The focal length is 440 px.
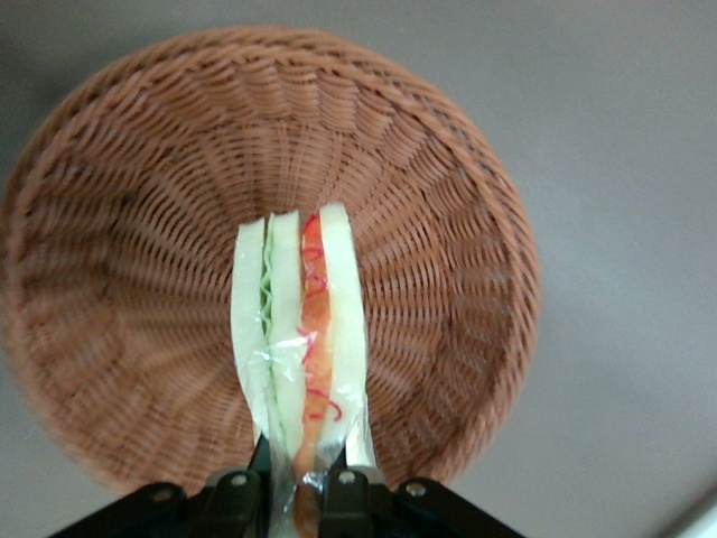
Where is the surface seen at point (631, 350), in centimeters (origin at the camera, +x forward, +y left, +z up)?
(31.1, -19.5, -5.5)

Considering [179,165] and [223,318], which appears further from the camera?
[223,318]

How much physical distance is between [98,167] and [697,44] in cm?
35.2

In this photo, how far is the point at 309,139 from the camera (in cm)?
25.6

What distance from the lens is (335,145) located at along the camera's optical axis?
255 millimetres

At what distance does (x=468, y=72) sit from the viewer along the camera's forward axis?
257 millimetres

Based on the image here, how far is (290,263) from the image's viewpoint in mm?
161

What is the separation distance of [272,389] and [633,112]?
0.891 feet

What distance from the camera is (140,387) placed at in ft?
0.928

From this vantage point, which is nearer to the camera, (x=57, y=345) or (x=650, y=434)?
(x=57, y=345)

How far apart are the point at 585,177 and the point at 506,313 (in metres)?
0.109

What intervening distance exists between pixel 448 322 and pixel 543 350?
0.080 meters

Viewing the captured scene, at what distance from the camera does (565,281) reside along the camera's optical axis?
0.295 m

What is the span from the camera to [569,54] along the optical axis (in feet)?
0.843

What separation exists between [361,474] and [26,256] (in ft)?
0.716

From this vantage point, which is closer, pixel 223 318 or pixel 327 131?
pixel 327 131

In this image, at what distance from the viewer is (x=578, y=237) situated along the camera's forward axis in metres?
0.287

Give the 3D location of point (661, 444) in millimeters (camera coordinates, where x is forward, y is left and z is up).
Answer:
(334, -232, -131)

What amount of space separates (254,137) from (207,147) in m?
0.028

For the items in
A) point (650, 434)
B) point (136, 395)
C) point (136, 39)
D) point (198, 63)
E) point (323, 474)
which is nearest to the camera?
point (323, 474)

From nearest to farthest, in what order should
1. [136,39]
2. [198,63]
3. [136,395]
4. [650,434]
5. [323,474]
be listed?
[323,474], [198,63], [136,39], [136,395], [650,434]

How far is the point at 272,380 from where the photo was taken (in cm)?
14.5

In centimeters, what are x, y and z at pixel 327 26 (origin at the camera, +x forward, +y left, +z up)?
(24.7, 1.9, 14.2)
